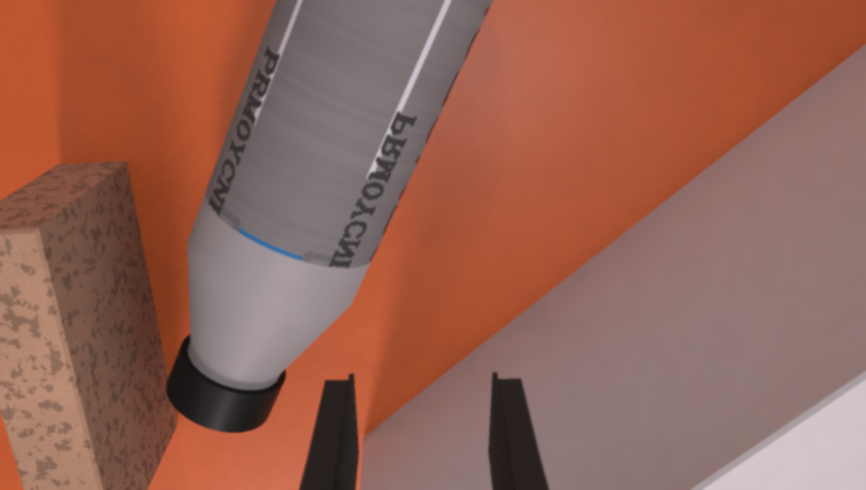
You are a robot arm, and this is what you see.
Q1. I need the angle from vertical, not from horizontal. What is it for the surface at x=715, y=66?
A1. 90 deg

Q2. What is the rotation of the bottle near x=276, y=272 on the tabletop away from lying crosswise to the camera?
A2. 65 deg

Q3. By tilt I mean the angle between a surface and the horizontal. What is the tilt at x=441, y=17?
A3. 32 deg

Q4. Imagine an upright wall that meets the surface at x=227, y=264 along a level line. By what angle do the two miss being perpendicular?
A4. 28 deg

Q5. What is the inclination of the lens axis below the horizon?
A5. 68 deg

